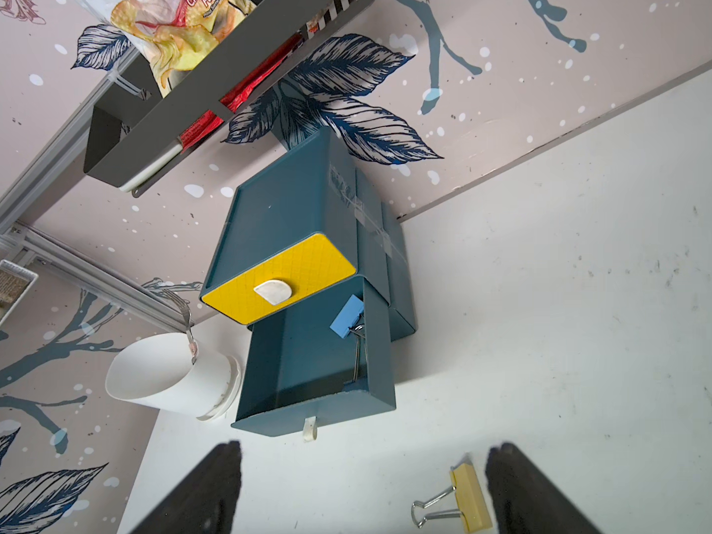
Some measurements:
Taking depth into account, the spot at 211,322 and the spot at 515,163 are 29 inches apart.
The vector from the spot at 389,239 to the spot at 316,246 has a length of 8 inches.
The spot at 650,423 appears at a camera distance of 11 inches.
